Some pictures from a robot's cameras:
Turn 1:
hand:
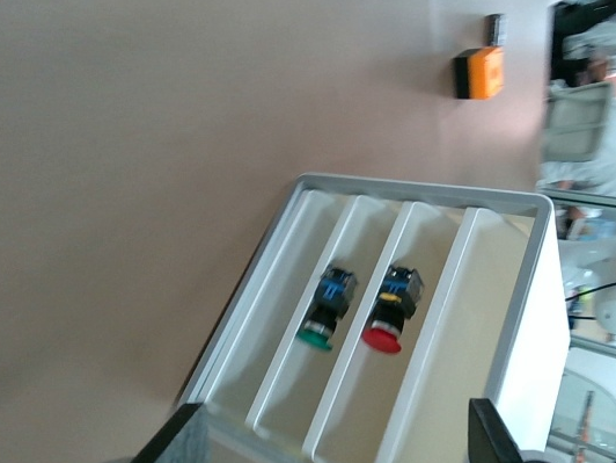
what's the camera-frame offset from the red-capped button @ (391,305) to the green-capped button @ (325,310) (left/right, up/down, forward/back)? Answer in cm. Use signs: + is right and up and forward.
(-6.3, -0.8, 2.1)

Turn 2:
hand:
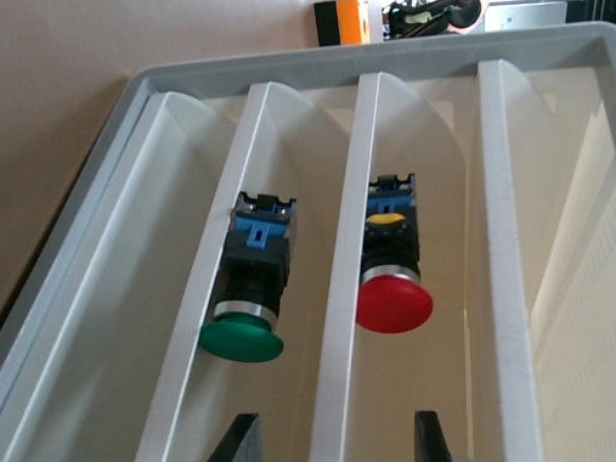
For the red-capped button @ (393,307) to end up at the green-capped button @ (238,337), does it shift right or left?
left

